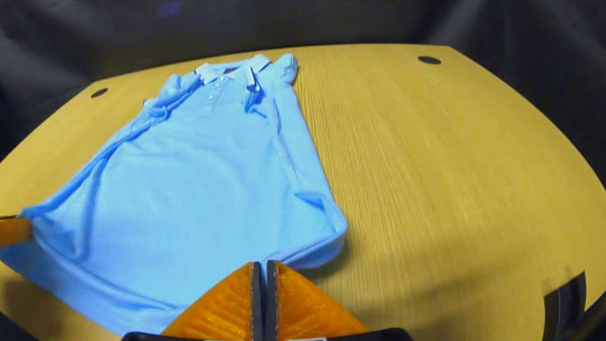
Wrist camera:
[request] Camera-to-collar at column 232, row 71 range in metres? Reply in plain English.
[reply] Around 0.511 m.
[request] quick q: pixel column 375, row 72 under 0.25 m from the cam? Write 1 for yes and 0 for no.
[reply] 0
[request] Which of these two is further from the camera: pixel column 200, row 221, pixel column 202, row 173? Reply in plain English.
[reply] That would be pixel column 202, row 173.
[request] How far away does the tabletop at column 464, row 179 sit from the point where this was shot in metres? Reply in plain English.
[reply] The tabletop at column 464, row 179 sits about 0.265 m away.
